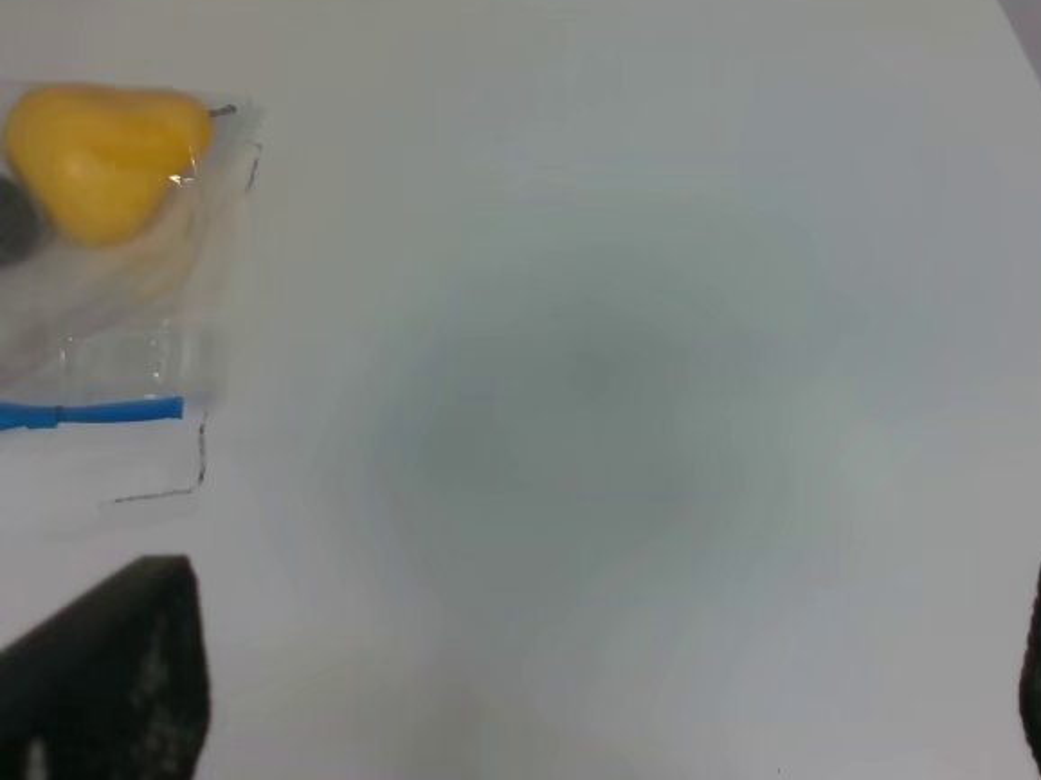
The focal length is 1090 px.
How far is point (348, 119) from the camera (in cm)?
60.6
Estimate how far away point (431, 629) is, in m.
0.409
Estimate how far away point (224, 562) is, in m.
0.431
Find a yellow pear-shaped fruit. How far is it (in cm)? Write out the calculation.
Location: (98, 154)
Opposite edges: (108, 87), (108, 244)
Span in pixels = 244 − 87 = 157 px
Actual span ≈ 8.2 cm
Depth = focal length × actual span ÷ span in pixels = 1090 × 8.2 ÷ 157 = 56.9 cm
